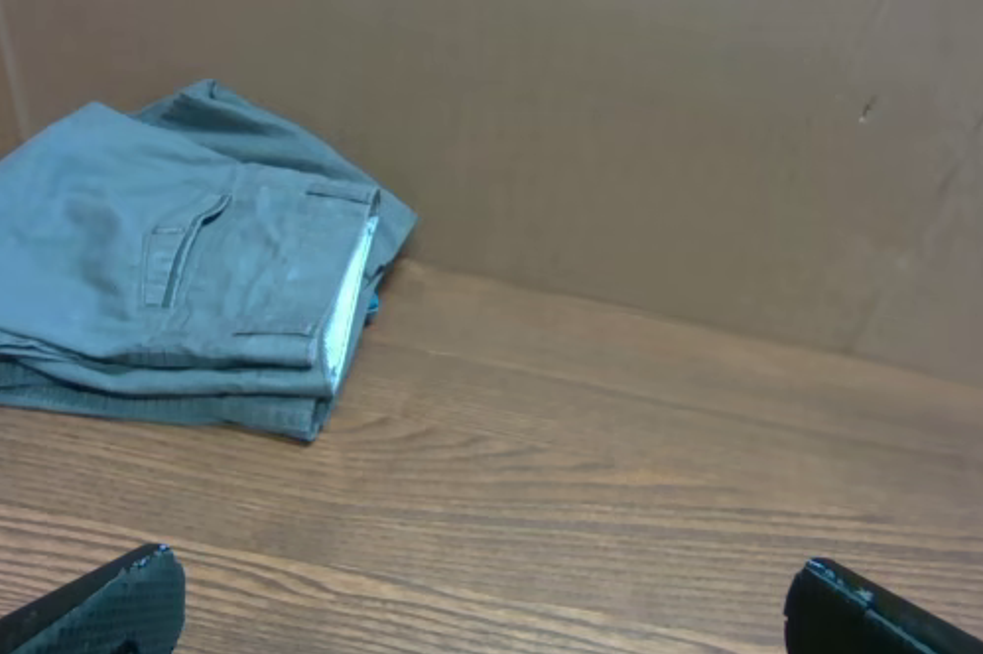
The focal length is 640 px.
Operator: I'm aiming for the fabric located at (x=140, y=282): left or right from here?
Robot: Left
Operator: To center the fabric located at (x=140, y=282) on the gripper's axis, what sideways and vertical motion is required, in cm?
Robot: 20.8 cm left, then 5.5 cm down
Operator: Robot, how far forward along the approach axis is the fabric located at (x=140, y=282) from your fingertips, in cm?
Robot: ~28.7 cm
